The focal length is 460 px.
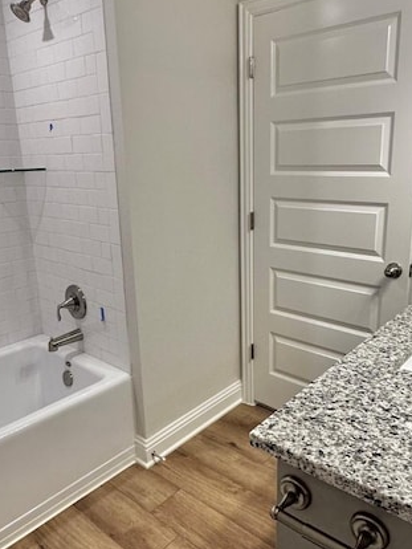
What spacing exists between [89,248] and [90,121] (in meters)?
0.56

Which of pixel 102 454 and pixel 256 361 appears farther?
pixel 256 361

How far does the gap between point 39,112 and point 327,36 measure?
4.41 ft

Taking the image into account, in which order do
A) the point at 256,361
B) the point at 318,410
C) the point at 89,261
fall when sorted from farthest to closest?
the point at 256,361, the point at 89,261, the point at 318,410

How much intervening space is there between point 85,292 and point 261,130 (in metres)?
1.14

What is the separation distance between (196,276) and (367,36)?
1241mm

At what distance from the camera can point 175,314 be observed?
2.15 m

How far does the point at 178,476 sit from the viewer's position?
2.10 metres

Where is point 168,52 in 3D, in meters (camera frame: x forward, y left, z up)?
(1.91, 0.15, 0.92)

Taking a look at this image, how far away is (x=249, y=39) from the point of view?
2.17 metres

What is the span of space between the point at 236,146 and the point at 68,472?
5.50 feet

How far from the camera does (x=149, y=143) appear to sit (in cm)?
190

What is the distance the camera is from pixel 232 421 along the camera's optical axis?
249 centimetres

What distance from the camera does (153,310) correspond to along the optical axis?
2049 mm

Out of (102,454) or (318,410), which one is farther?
(102,454)

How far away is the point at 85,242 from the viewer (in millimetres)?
2150

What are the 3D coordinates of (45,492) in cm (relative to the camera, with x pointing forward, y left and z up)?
(187, 63, -86)

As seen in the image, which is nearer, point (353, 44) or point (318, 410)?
point (318, 410)

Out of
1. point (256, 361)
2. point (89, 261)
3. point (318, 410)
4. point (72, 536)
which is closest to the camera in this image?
point (318, 410)

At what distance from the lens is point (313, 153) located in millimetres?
2062

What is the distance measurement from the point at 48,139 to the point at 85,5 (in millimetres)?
623

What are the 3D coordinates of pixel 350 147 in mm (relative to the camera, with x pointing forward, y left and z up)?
(1944, -614, 538)

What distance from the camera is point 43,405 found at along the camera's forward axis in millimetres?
2415
